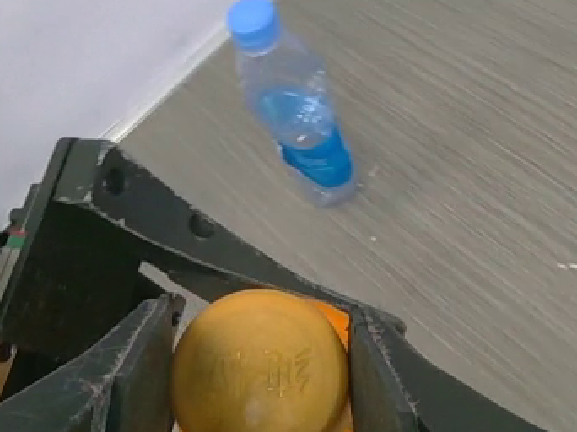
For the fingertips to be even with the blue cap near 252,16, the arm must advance 11.6 in.
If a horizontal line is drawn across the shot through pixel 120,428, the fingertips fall above it.
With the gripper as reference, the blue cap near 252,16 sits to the left.
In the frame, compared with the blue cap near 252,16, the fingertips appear lower.
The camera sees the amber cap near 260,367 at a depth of 5.3 in.
